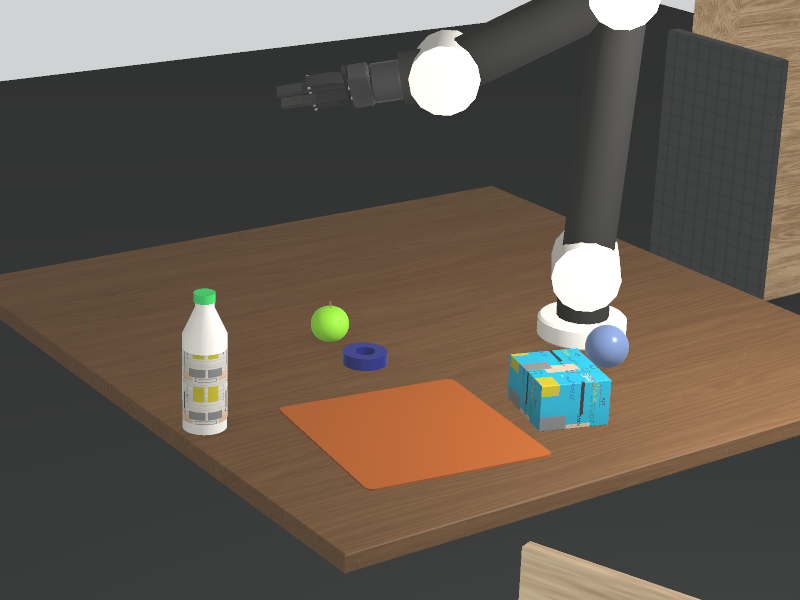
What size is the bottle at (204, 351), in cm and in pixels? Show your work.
True span: about 20.5 cm
Edge pixels: (204, 289), (204, 434)
Span in the image = 434 - 289 = 145 px
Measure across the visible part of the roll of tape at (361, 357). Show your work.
True span: about 6.6 cm
Edge pixels: (342, 357), (386, 357)
Span in the image = 386 - 342 = 44 px
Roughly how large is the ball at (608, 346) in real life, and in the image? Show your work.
True span: about 6.5 cm
Edge pixels: (585, 346), (628, 346)
Span in the image = 628 - 585 = 43 px
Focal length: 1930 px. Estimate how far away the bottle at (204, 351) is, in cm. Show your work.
Depth = focal length * true span / span in the image = 1930 * 20.5 / 145 = 272.9 cm
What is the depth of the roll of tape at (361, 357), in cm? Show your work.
Depth = focal length * true span / span in the image = 1930 * 6.6 / 44 = 289.5 cm
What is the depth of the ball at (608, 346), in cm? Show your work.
Depth = focal length * true span / span in the image = 1930 * 6.5 / 43 = 291.7 cm
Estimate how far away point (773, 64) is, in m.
4.573
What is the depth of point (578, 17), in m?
2.875
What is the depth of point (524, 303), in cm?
321.5
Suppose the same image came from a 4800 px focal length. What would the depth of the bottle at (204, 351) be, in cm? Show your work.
Depth = focal length * true span / span in the image = 4800 * 20.5 / 145 = 678.6 cm
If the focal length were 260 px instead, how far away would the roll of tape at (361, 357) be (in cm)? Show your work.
Depth = focal length * true span / span in the image = 260 * 6.6 / 44 = 39.0 cm
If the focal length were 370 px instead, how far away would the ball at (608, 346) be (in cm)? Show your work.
Depth = focal length * true span / span in the image = 370 * 6.5 / 43 = 55.9 cm
